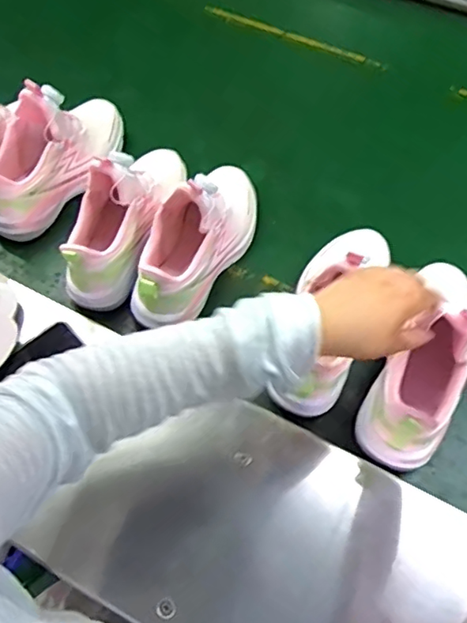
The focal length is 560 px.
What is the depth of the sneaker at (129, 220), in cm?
68.6
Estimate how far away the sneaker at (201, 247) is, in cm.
66.8
